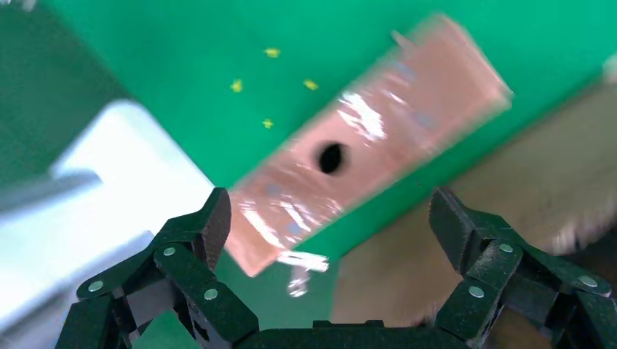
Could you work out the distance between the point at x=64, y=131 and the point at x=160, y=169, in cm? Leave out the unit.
18

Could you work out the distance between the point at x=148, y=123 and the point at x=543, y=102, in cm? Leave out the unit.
50

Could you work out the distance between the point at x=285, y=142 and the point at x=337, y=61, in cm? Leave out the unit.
12

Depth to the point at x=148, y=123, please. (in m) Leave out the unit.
0.46

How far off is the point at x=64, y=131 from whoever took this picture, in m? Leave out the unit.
0.50

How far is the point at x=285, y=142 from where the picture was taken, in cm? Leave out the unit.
42

